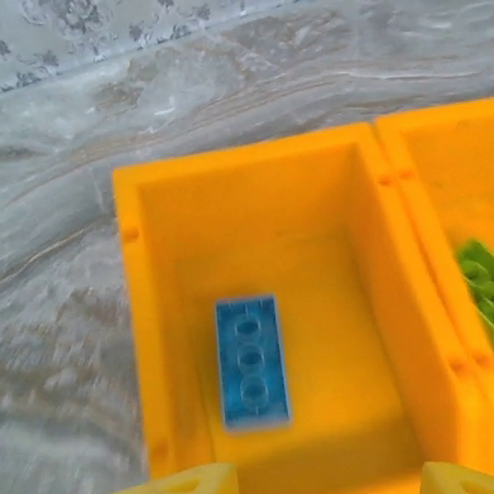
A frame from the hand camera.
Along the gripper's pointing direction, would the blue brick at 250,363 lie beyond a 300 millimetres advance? No.
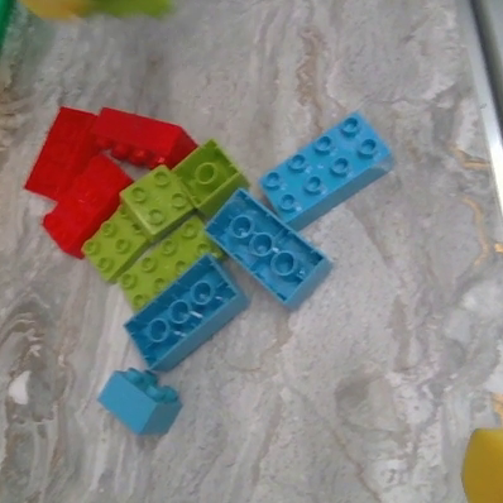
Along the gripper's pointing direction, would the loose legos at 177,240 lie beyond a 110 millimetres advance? Yes.
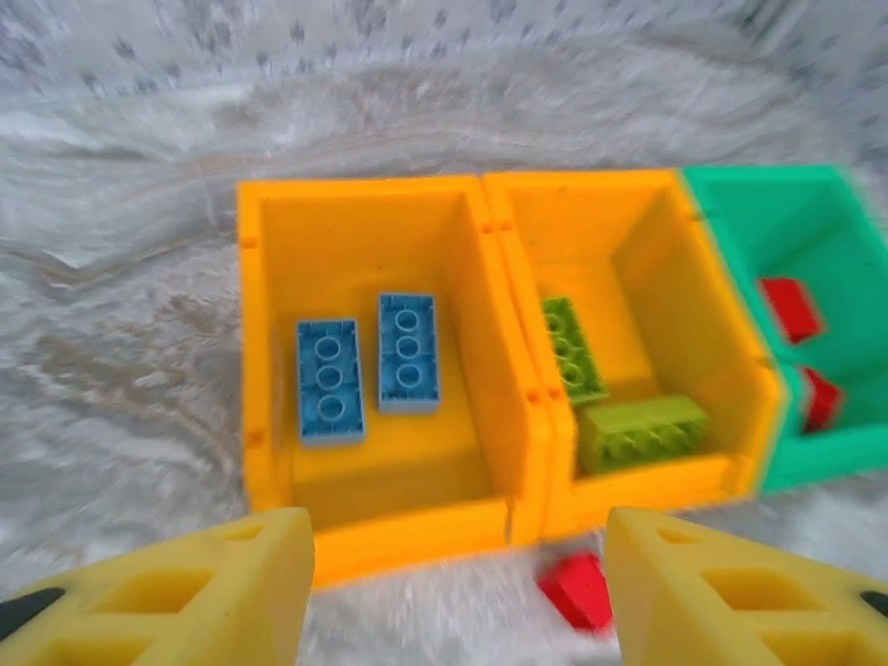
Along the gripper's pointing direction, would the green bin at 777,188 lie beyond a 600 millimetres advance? No.
